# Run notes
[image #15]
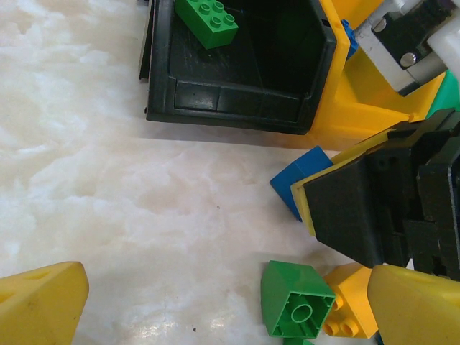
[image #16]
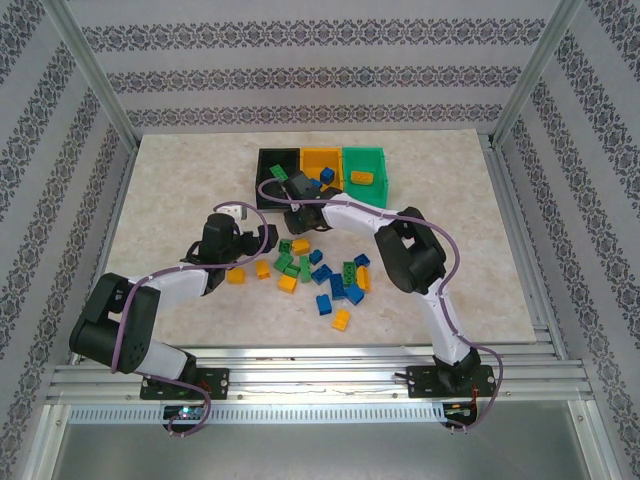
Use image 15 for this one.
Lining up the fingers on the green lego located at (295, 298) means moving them 39 millimeters to the right and 63 millimeters down.
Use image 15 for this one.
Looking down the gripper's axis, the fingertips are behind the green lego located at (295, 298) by 45 millimeters.
